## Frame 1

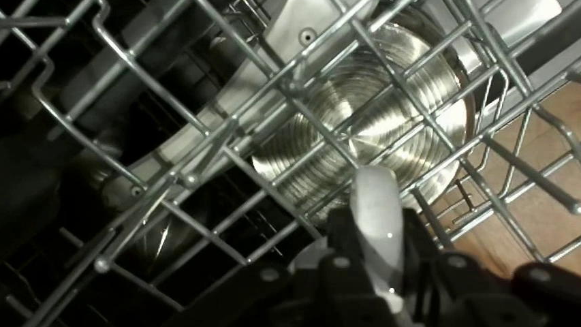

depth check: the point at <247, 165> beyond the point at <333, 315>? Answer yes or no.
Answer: Yes
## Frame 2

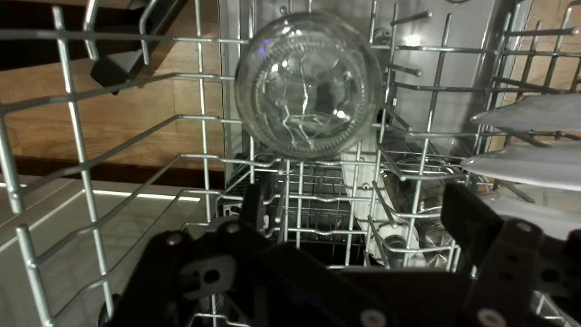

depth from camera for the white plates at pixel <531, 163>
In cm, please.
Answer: 20.6
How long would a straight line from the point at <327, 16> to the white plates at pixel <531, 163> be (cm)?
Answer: 15.5
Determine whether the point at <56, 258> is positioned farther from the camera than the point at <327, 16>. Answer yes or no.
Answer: Yes
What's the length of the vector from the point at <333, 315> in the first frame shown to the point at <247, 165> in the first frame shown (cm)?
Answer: 14.9
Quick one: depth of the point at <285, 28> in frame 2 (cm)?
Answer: 16.1
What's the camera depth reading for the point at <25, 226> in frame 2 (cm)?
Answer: 17.0
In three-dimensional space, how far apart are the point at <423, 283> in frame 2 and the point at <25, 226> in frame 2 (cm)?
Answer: 18.9
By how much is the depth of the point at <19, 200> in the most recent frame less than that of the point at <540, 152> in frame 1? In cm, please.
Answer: 69.4
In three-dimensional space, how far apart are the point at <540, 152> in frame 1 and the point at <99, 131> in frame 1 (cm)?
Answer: 80.9
